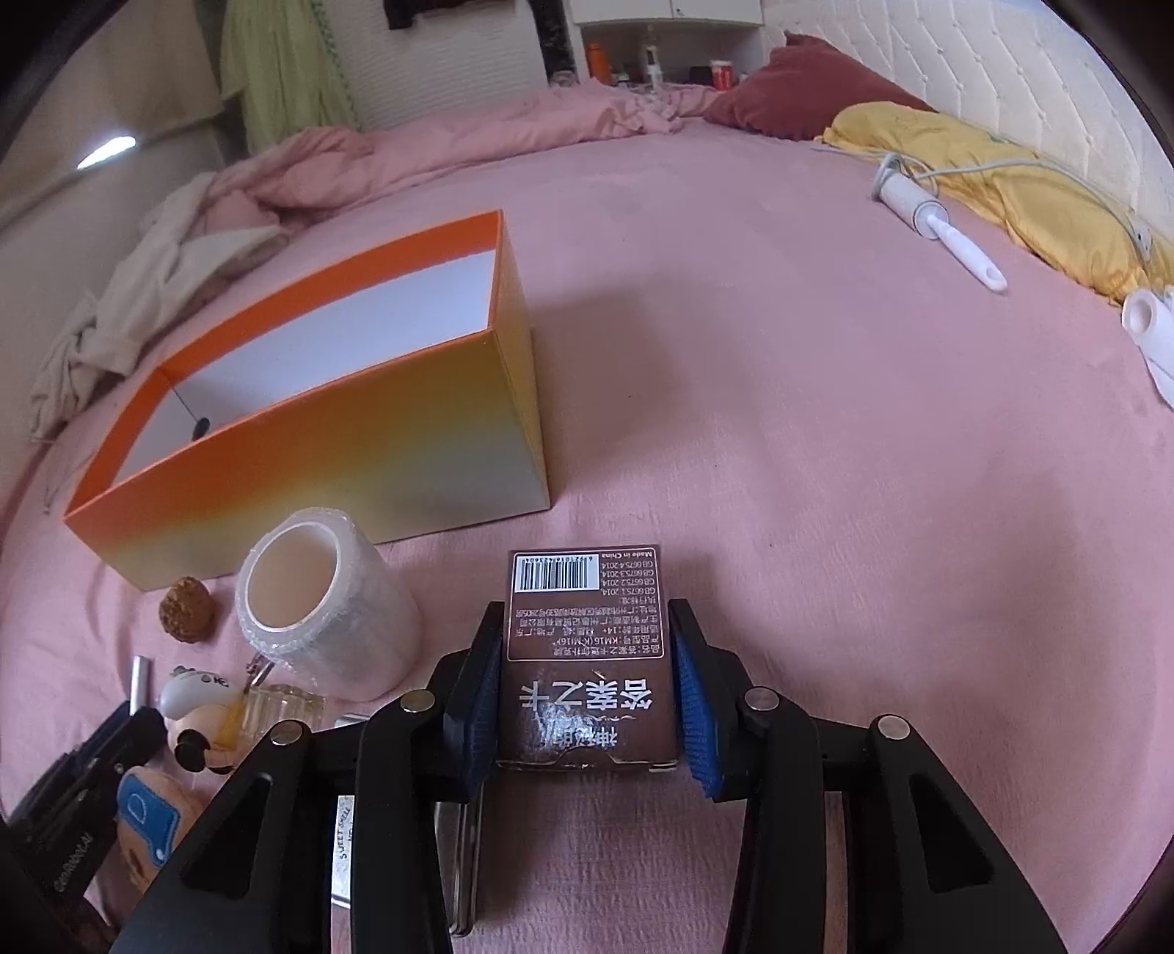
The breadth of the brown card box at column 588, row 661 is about 35 mm.
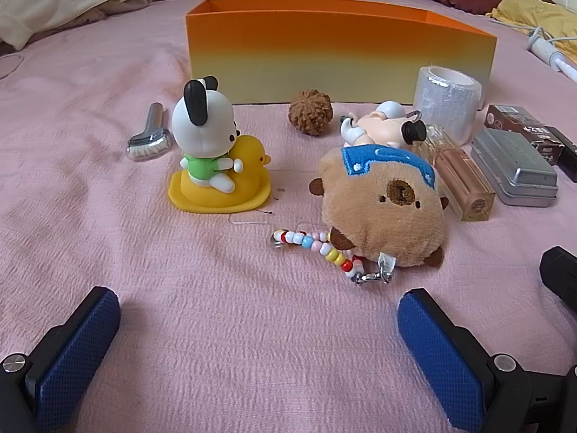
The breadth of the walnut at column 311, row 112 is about 27 mm.
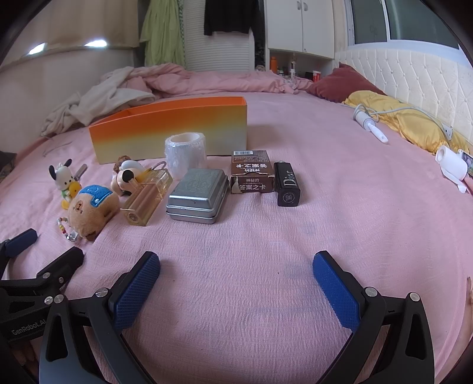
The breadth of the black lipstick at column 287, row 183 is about 19 mm.
